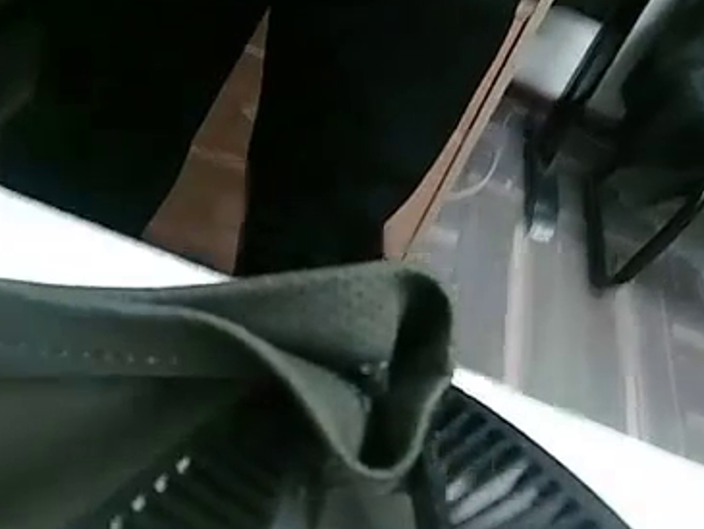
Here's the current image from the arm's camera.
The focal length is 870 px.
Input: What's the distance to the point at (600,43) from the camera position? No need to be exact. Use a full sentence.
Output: The point at (600,43) has a depth from the camera of 1.8 meters.
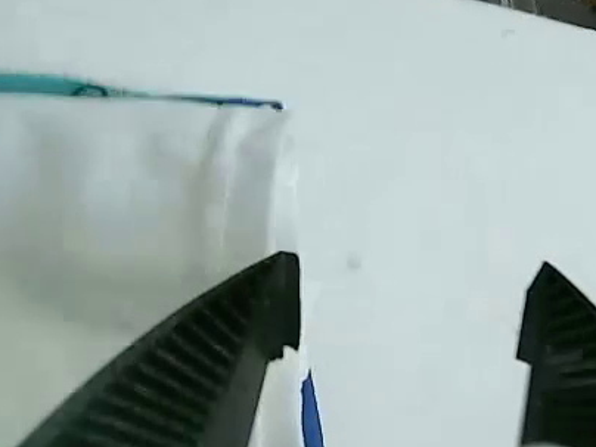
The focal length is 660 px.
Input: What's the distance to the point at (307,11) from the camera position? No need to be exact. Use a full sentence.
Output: The point at (307,11) has a depth from the camera of 0.3 meters.
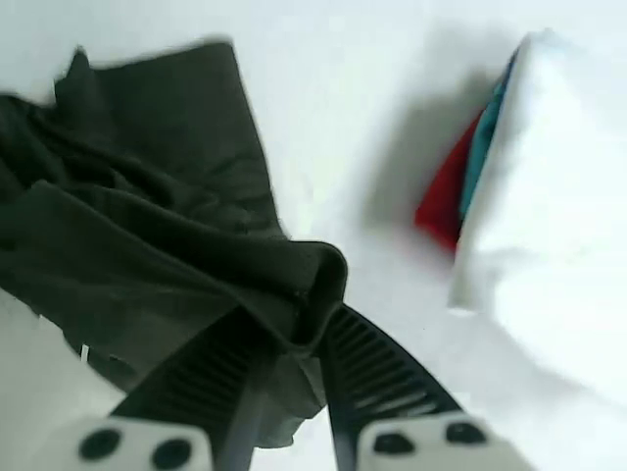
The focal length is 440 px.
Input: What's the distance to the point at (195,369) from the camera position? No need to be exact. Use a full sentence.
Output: The point at (195,369) has a depth from the camera of 0.1 meters.
